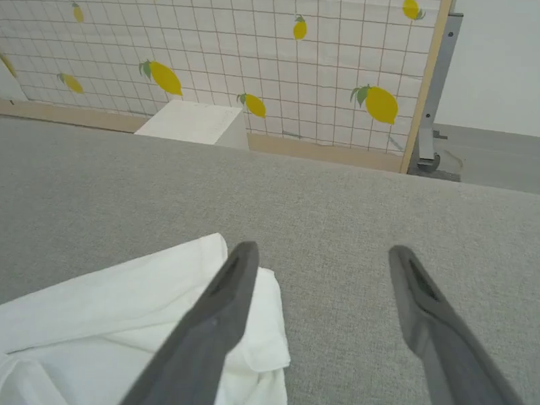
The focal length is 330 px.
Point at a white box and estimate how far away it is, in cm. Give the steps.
Position in the image: (190, 120)
Opposite edges: (152, 116), (246, 129)
Apparent span = √((246 − 152)² + (129 − 116)²) = 95 px
Actual span ≈ 25.1 cm
Distance = focal length × actual span ÷ apparent span = 330 × 25.1 ÷ 95 = 87.2 cm
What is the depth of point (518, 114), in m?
0.923
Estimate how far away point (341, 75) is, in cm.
78.7
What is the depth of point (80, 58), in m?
0.926
